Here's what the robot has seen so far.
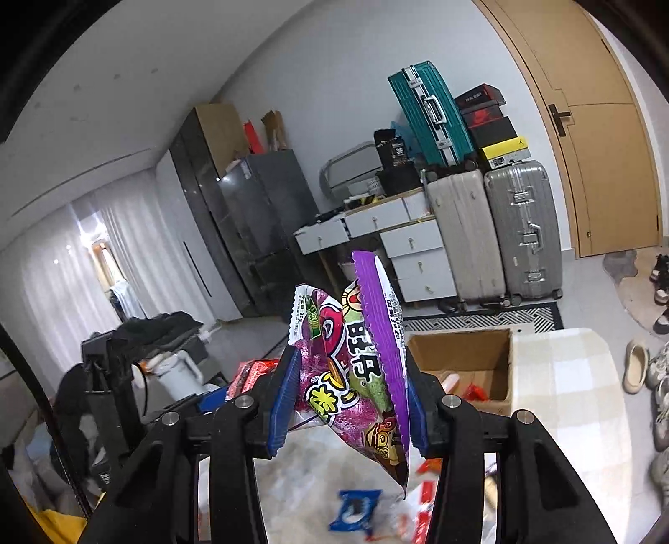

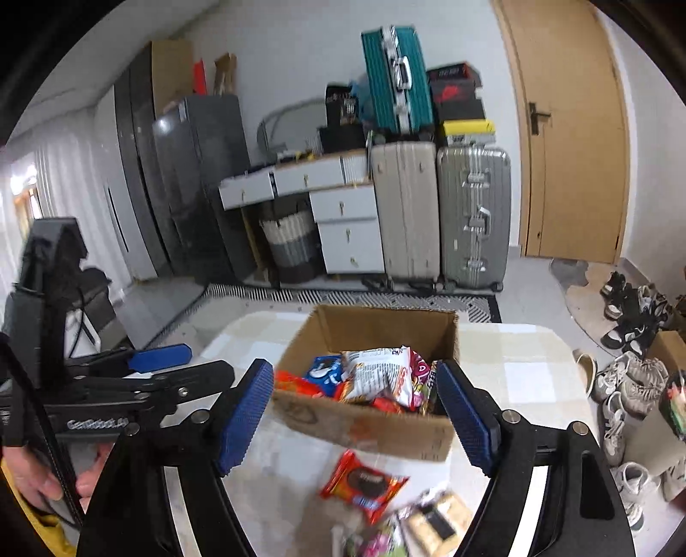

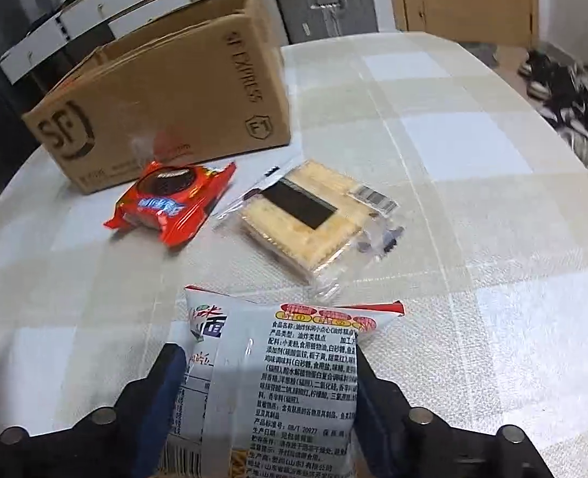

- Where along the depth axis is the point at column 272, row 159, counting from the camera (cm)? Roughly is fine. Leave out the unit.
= 22
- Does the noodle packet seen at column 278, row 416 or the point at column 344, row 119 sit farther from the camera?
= point at column 344, row 119
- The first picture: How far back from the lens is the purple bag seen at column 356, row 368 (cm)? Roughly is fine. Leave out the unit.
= 11
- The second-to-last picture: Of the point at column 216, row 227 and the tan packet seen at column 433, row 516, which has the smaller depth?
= tan packet seen at column 433, row 516
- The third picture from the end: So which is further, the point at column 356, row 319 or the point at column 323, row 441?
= point at column 323, row 441
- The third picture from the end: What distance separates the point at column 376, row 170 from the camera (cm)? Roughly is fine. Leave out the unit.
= 164
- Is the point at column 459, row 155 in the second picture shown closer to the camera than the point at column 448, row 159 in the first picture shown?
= Yes
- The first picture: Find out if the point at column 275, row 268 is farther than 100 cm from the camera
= Yes
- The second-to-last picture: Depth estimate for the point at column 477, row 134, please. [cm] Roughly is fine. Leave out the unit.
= 95
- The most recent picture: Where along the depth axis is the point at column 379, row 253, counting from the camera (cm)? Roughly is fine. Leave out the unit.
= 16
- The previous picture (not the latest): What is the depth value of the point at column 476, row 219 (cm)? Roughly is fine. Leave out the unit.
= 106
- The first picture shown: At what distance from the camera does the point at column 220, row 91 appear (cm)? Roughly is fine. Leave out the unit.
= 189
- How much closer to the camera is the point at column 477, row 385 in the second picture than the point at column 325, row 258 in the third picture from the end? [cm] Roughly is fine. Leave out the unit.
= 152
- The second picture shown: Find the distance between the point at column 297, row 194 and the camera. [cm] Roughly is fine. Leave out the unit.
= 138
